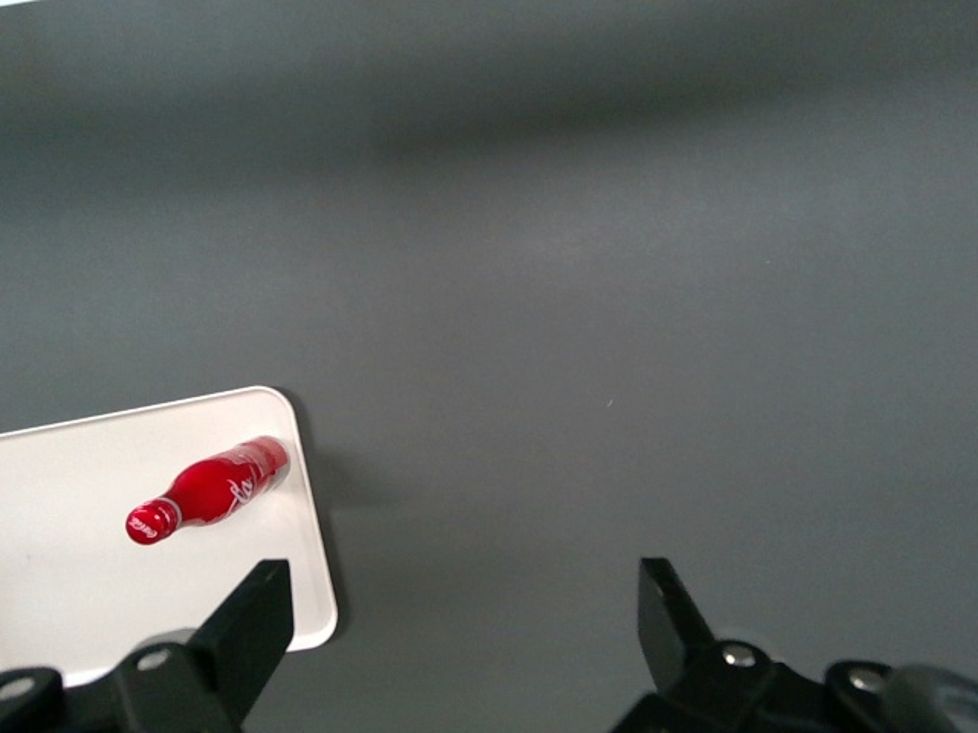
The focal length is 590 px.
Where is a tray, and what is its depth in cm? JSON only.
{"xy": [86, 594], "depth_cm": 58.6}
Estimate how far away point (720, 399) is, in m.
0.560
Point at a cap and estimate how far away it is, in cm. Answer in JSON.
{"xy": [155, 519], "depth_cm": 39.6}
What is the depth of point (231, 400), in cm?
57.3
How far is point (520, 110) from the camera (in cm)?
55.0
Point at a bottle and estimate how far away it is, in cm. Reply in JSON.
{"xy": [222, 481], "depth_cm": 46.3}
